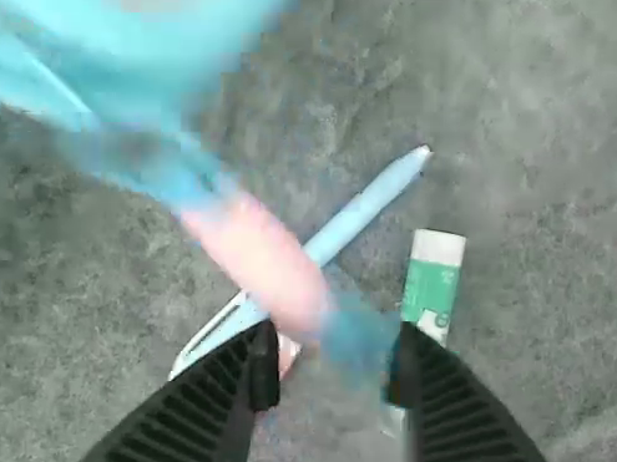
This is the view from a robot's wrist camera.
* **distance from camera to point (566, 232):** 22.9 cm
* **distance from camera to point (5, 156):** 22.2 cm
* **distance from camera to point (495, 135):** 22.8 cm
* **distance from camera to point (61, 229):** 22.3 cm
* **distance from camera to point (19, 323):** 22.3 cm
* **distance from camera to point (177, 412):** 10.1 cm
